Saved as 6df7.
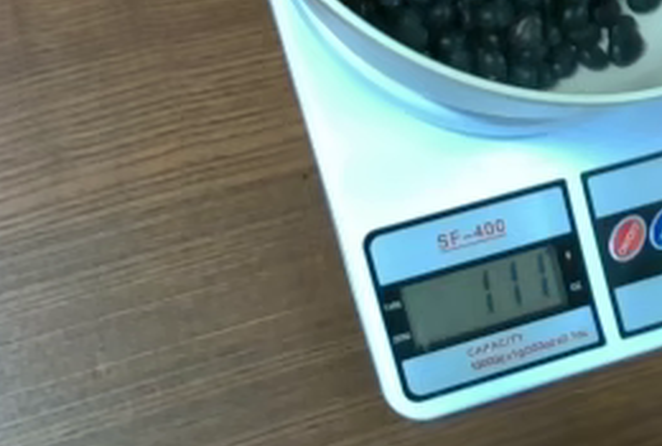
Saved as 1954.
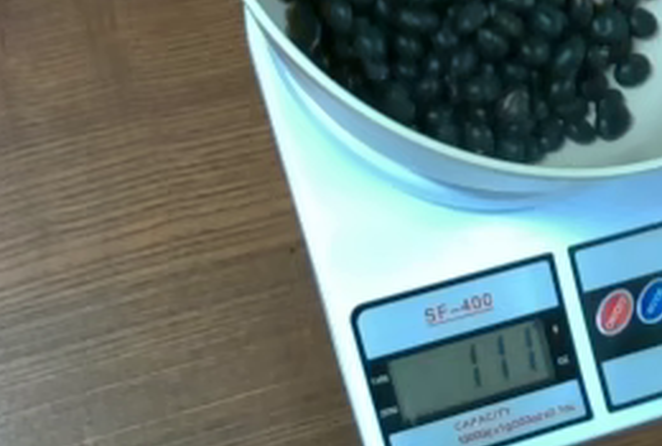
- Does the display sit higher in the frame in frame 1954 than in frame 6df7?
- no
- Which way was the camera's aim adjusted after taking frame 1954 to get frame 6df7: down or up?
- down
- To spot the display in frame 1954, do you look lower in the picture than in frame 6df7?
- yes
